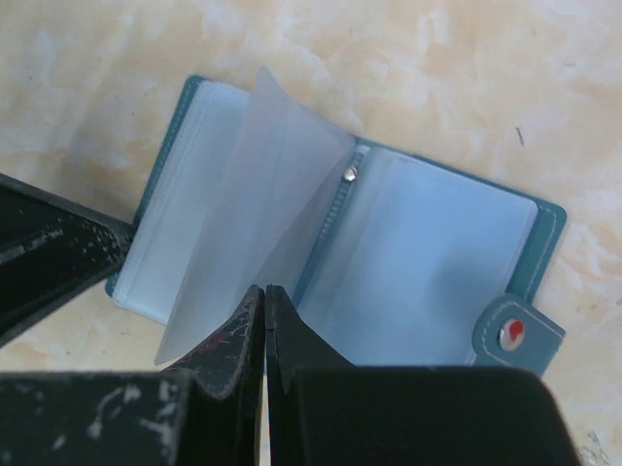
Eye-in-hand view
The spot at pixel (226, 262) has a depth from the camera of 0.16 m.
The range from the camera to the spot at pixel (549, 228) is 0.16 m.
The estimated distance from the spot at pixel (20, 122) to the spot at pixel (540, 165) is 0.23 m.
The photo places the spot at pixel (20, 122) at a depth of 0.19 m.
